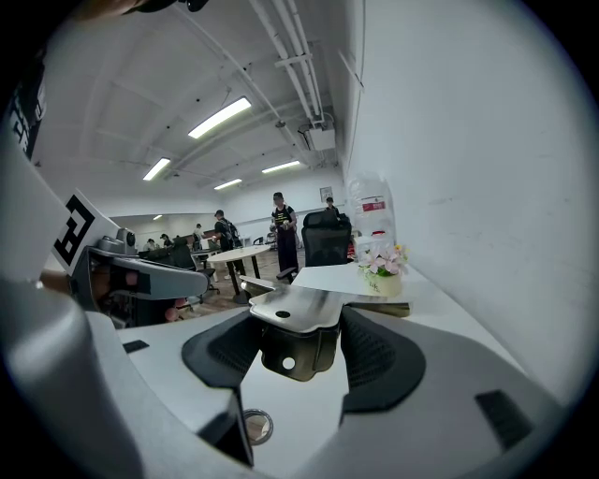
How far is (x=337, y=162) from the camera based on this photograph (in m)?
4.957

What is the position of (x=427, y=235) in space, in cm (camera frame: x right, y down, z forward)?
(57.2, -1.5, 51.8)

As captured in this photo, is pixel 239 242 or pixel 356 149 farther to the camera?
pixel 239 242

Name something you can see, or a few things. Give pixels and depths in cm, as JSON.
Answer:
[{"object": "bracket", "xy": [297, 306], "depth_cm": 8.6}]

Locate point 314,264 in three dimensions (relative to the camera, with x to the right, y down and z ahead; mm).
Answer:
(128, 262, 1418)

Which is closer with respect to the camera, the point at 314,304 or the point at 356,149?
the point at 314,304

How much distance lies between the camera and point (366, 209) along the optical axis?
98.9 centimetres

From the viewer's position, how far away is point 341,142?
3.272 metres

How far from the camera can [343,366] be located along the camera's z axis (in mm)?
222

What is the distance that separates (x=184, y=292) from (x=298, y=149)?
499.9 cm

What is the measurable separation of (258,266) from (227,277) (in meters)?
0.983

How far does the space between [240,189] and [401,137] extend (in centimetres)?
624.9

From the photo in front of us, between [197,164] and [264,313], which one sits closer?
[264,313]

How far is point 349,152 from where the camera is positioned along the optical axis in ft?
7.920

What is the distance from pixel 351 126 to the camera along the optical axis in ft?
5.638

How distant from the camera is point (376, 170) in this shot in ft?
3.728

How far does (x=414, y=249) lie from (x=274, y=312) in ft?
2.835

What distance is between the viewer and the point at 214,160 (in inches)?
151.81
